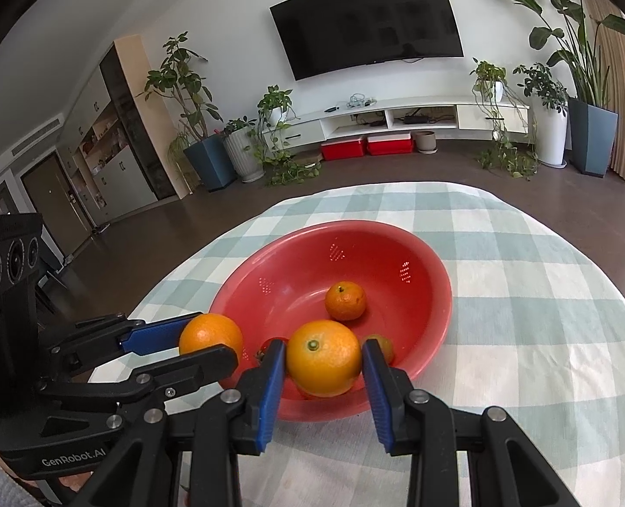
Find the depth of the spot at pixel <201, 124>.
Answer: 7.3 ft.
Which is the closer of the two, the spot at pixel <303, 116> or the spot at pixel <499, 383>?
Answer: The spot at pixel <499, 383>.
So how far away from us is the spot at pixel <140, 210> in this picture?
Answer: 11.1 ft.
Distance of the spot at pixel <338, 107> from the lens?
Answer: 6.4 ft.
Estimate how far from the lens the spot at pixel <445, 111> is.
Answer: 5.3 ft.
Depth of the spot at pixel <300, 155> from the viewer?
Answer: 7.2 ft.
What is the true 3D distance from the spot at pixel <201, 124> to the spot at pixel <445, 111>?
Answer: 7.1 ft.
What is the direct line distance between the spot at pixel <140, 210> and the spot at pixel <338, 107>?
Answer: 10.4 ft.
